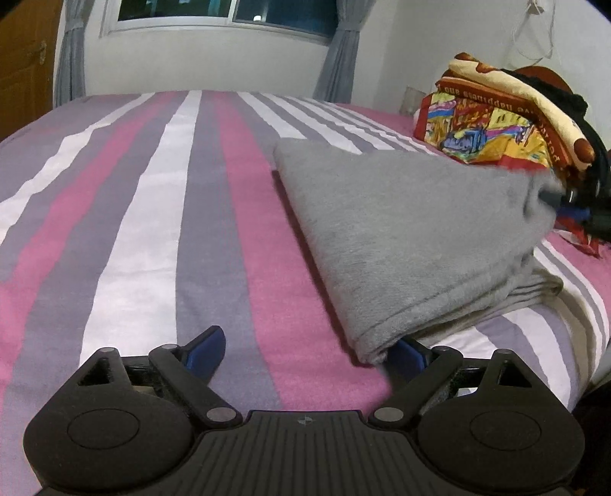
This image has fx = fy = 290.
| the bed sheet at (153, 214) → point (388, 107) length | 230.1 cm. |
| range to the bed sheet at (153, 214) | 21.8 cm. |
| point (447, 147) or point (383, 63) in front | Point (447, 147). |
| distance camera to point (279, 270) | 19.3 cm. |
| range delta point (398, 107) minus point (186, 331) | 177.0 cm. |
